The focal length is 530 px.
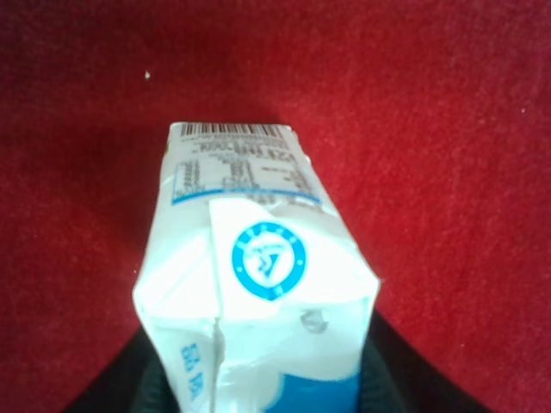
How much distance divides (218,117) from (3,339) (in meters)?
0.123

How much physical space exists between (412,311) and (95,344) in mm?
130

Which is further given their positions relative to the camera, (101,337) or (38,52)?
(101,337)

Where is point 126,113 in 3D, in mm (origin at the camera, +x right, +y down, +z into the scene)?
(-52, -36, 181)

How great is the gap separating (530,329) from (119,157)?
0.182 meters

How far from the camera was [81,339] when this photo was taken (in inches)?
8.35

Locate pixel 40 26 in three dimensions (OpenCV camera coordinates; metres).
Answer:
(-0.076, -0.060, 0.169)

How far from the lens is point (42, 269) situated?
7.86 inches

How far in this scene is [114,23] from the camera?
17.0 centimetres

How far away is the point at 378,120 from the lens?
189 mm

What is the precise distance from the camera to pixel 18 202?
18.9cm

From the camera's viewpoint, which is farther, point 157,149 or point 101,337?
point 101,337

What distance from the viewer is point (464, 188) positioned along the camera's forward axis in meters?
0.201

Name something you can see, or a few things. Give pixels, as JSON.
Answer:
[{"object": "carton", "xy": [259, 259]}]

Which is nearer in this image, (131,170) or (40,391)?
(131,170)

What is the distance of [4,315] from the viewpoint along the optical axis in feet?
0.674

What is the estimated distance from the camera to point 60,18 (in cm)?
16.8
